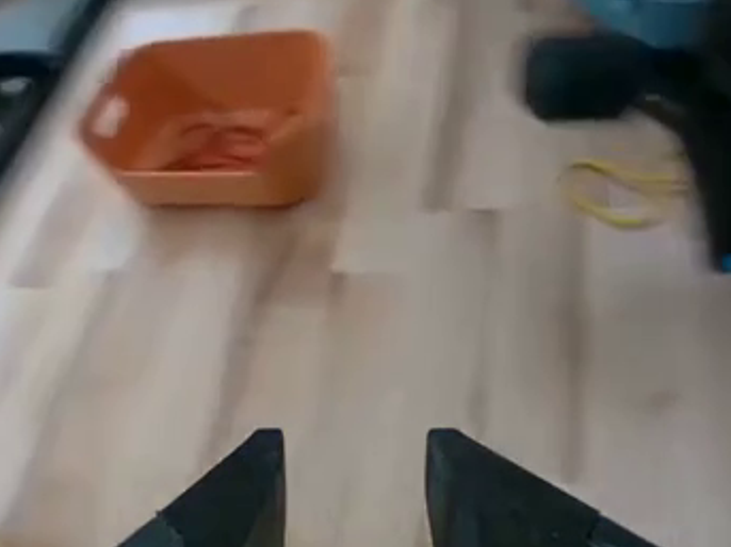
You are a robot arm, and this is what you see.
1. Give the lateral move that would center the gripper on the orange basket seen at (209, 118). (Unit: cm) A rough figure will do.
7 to the left
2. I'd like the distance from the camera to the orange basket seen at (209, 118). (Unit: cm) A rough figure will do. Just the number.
48
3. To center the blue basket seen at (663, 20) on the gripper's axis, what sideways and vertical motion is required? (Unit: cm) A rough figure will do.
18 to the right, 9 up
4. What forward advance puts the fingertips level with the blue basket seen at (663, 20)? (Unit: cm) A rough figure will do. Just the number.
30
